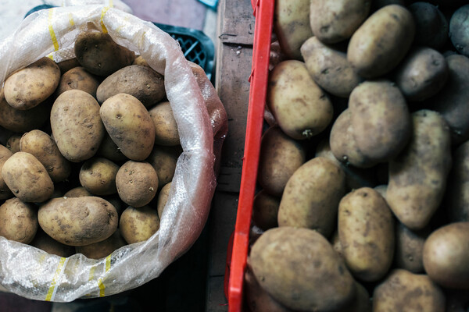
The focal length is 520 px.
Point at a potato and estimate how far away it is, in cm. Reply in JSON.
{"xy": [420, 171], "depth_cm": 55.0}
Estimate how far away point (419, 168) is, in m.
0.551
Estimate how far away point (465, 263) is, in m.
0.521
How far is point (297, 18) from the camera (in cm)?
63.3
